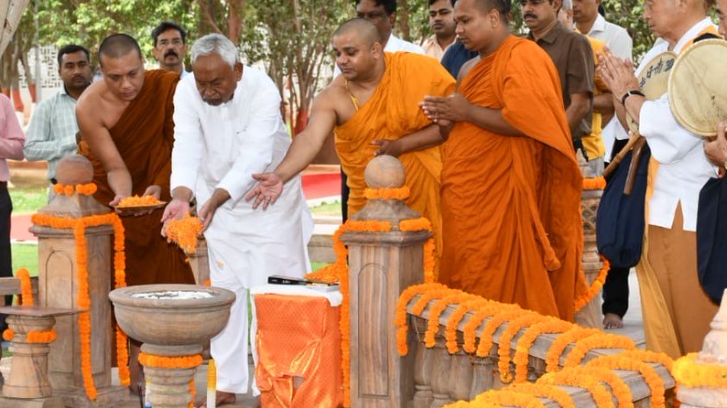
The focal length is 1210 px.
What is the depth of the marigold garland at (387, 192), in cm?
536.5
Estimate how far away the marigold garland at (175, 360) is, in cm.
513.7
